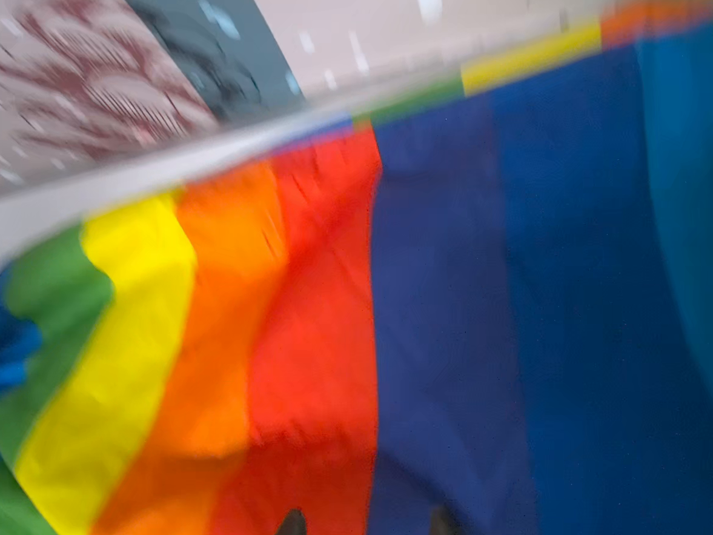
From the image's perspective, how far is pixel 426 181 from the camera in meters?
0.23

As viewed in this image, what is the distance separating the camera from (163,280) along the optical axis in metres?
0.28

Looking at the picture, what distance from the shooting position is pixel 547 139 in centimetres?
21.6

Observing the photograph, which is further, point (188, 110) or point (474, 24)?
point (188, 110)

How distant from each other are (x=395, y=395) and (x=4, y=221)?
0.44m

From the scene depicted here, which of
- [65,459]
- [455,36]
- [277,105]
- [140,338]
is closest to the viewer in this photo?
[65,459]

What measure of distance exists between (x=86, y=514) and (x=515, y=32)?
380 mm

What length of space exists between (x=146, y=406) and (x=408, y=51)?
0.29 m

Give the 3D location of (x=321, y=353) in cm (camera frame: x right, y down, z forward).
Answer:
(-1.8, 4.4, 21.6)

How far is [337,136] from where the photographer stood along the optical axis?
26.0cm

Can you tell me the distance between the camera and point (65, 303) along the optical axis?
28.9cm

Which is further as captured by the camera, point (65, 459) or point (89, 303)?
point (89, 303)

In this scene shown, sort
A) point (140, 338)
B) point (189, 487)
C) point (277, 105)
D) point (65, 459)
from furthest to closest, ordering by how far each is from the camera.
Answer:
point (277, 105)
point (140, 338)
point (65, 459)
point (189, 487)

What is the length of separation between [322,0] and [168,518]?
30.6 centimetres

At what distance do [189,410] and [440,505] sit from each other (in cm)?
14.3

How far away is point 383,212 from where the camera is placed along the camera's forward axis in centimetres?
23.9

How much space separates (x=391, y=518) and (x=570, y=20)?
0.997ft

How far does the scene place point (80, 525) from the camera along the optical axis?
0.694ft

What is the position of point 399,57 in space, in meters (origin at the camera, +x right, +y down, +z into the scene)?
(0.033, -0.146, 0.313)

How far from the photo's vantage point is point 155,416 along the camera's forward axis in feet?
0.77

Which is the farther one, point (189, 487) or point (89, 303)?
point (89, 303)

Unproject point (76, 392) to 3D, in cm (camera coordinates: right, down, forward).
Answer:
(-17.7, 7.5, 26.0)

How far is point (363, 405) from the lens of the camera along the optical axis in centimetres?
19.9
